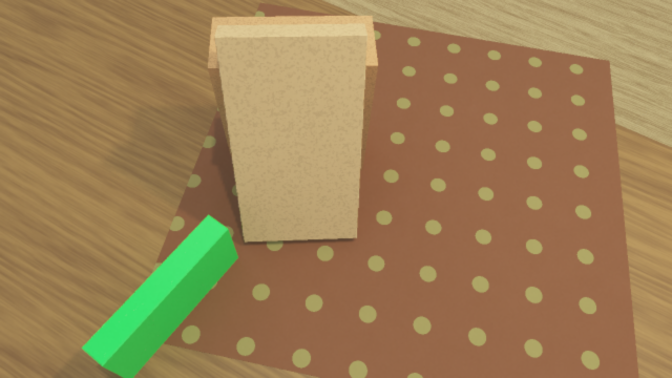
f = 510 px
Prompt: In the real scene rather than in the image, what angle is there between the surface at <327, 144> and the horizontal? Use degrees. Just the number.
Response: 69

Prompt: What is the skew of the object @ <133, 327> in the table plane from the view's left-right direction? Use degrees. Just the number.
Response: 54

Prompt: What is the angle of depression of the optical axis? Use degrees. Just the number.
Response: 60

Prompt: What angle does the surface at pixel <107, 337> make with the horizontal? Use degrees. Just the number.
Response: 0

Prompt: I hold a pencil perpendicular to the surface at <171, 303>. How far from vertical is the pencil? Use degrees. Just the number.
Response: 90

